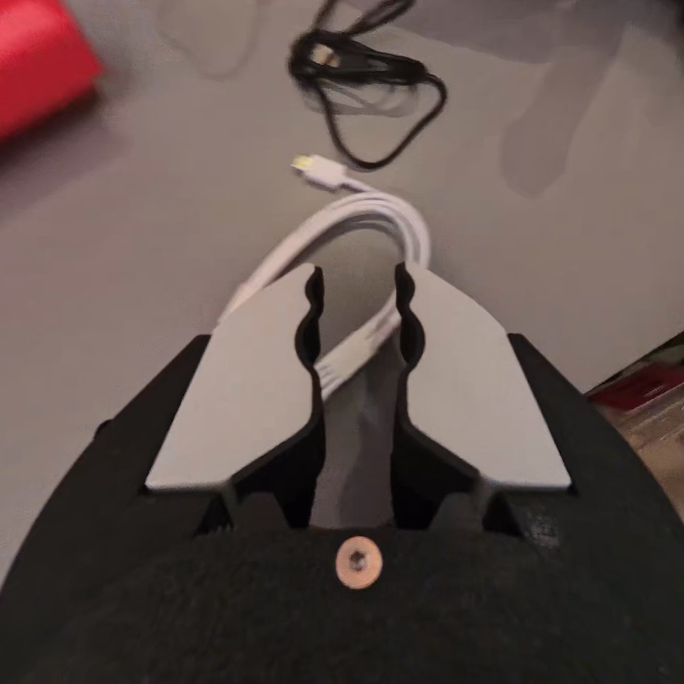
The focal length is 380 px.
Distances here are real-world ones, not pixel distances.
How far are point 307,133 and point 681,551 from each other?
19.8cm

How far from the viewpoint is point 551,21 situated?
192 mm

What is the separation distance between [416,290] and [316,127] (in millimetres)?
126

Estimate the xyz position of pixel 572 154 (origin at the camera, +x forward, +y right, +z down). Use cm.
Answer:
(18.9, 12.6, -10.3)

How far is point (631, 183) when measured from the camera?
189 mm

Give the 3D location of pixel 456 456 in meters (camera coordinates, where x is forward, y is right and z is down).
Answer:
(0.068, 0.020, 0.019)

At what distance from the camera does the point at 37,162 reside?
0.176 meters

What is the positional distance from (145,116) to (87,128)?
0.027m

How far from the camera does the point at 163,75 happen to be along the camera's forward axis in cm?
18.1

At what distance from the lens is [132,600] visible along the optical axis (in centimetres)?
5.2

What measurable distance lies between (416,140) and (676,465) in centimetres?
23.3

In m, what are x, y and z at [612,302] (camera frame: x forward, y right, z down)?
(0.186, 0.139, -0.022)

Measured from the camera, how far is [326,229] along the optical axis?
0.580 ft

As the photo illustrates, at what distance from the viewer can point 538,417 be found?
2.86 inches

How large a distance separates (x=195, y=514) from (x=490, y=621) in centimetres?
4.3

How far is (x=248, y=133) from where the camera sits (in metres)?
0.182

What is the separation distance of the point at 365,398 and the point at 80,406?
4.76 inches

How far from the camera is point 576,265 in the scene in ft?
0.610
